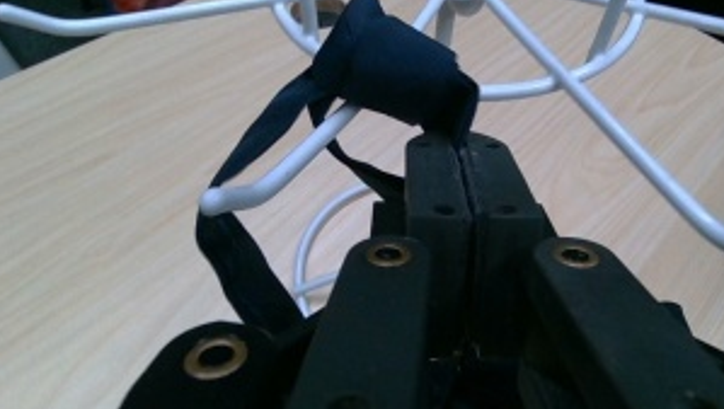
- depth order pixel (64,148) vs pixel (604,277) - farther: pixel (64,148)
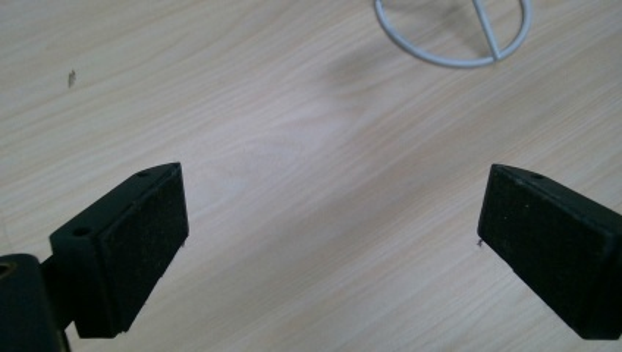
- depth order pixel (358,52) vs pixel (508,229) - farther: pixel (358,52)
